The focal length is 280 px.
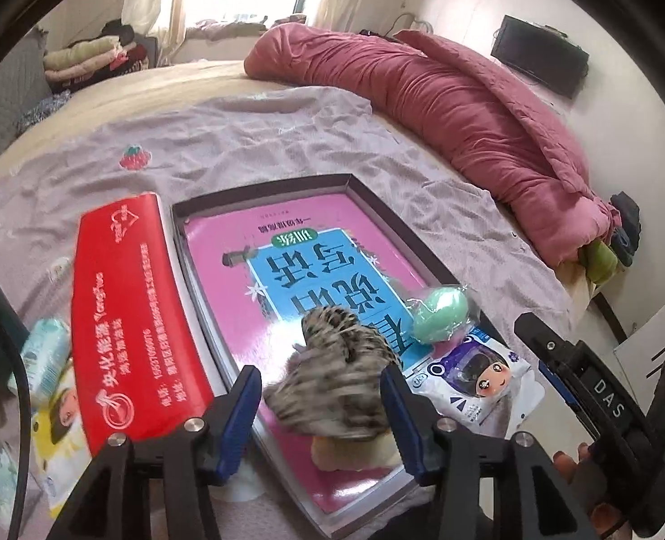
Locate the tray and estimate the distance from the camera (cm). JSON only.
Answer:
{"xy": [349, 180], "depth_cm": 35.0}

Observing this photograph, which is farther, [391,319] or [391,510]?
[391,319]

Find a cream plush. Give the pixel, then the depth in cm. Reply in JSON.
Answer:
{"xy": [326, 455], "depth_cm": 13.3}

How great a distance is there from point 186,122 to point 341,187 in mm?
361

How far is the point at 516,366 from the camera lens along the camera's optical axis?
18.9 centimetres

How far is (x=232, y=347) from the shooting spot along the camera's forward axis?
0.628 feet

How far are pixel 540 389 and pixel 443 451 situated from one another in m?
0.30

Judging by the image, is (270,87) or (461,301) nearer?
(461,301)

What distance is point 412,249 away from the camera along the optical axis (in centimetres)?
29.6

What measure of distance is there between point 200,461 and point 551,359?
0.17m

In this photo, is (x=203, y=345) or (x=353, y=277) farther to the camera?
(x=353, y=277)

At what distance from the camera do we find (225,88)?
0.71 m

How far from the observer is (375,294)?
0.846 ft

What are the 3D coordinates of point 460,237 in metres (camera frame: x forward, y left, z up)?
(0.364, -0.182, 0.049)

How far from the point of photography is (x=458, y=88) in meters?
0.52

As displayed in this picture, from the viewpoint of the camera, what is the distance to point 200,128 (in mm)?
430

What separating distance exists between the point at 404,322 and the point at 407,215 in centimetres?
16.4

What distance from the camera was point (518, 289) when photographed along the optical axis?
314 millimetres

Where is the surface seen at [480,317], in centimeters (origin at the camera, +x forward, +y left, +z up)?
(23.8, -14.4, -4.3)
